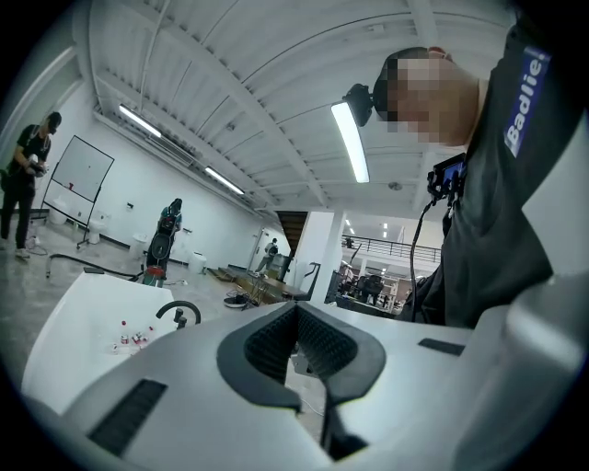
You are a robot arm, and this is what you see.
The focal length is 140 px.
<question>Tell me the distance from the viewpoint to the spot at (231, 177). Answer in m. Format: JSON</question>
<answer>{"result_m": 3.720}</answer>
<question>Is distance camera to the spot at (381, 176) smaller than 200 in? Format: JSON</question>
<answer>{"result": true}</answer>
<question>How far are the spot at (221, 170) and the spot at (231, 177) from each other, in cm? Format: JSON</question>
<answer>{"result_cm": 35.2}</answer>
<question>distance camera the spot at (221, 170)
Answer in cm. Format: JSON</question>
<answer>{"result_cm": 346.3}</answer>
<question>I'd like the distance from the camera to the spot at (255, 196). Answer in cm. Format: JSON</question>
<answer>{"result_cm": 441.6}</answer>
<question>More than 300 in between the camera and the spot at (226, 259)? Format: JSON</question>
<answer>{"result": false}</answer>
